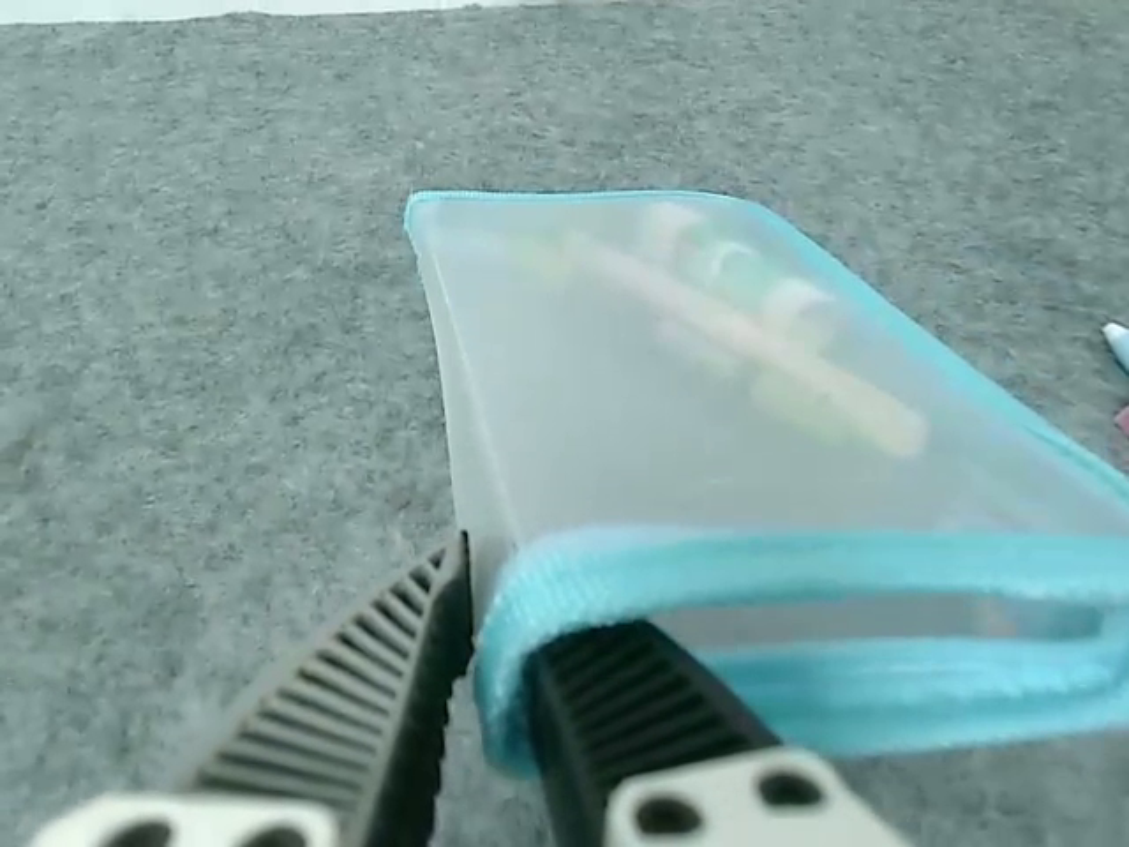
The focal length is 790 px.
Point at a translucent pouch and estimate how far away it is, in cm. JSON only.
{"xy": [708, 440], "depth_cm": 20.8}
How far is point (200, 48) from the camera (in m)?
0.31
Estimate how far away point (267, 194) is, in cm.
26.8
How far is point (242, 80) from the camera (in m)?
0.30
